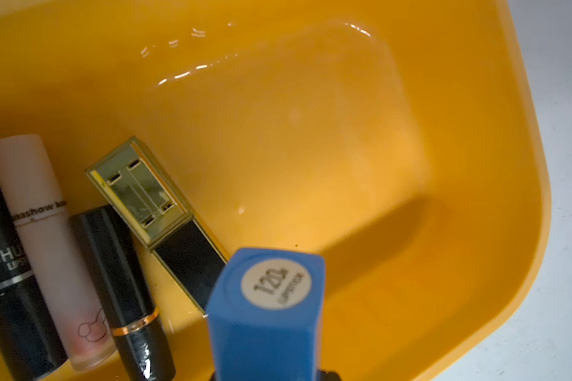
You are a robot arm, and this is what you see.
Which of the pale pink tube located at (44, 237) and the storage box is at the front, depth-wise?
pale pink tube

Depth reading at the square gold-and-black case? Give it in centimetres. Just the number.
13.7

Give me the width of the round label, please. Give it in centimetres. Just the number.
1.3

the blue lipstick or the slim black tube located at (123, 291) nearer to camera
blue lipstick

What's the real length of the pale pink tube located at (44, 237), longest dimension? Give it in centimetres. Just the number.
9.2

